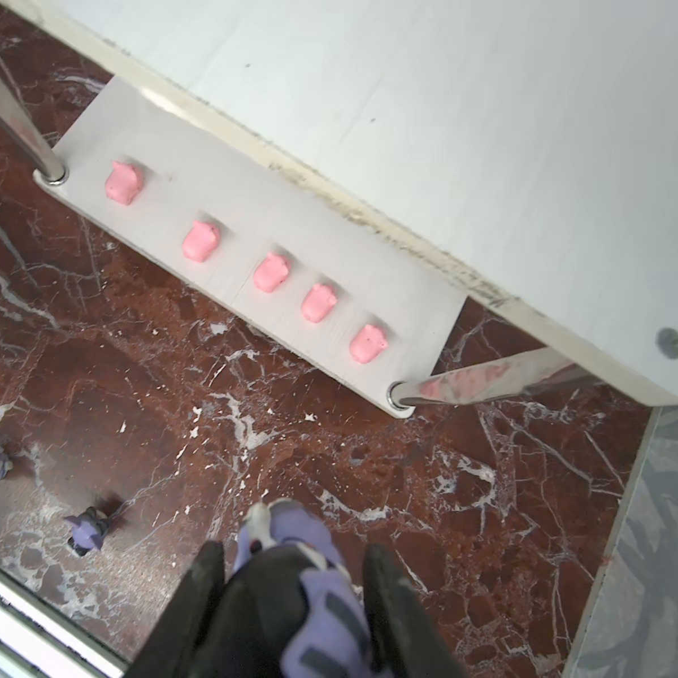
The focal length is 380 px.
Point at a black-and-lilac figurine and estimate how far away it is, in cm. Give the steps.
Location: (90, 524)
Endpoints: (70, 537), (109, 523)
Apparent span = √((109 - 70)² + (537 - 523)²) = 41 px
Real span ≈ 4.1 cm
Distance = focal length × real span / apparent span = 380 × 4.1 / 41 = 38.0 cm
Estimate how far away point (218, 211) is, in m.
0.450
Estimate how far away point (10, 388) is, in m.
0.451
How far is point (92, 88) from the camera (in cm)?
53.8
